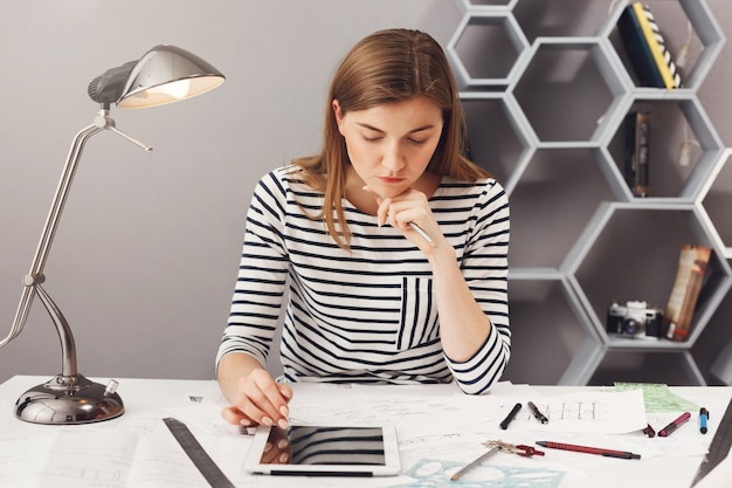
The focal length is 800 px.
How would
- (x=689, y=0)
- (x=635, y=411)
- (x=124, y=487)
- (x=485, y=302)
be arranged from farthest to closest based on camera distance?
(x=689, y=0), (x=485, y=302), (x=635, y=411), (x=124, y=487)

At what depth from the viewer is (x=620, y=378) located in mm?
2641

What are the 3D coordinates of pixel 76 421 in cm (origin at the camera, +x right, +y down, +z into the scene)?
(-40, 25, 111)

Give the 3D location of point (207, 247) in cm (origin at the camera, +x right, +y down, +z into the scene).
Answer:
(-50, 1, 251)

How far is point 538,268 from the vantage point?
2533 millimetres

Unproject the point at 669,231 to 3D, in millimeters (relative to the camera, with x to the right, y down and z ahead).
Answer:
(987, -42, 2598)

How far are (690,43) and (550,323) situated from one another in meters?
0.99

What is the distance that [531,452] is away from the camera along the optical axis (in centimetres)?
102

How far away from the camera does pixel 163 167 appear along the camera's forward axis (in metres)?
2.47

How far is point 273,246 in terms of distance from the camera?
1.48 meters

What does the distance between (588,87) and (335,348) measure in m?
1.46

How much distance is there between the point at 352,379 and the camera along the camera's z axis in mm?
1503

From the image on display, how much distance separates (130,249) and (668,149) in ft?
5.69

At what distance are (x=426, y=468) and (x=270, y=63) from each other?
5.74ft

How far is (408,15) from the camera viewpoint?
97.9 inches

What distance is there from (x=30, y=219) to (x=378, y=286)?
144 cm

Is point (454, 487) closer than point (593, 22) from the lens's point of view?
Yes

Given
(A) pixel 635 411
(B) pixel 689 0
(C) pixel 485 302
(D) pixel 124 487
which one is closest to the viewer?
(D) pixel 124 487

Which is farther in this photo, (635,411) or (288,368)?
(288,368)

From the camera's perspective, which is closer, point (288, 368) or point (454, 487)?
point (454, 487)

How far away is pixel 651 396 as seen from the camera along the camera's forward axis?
1317mm

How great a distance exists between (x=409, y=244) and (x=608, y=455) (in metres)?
0.59

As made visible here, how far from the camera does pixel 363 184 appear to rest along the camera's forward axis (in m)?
1.55
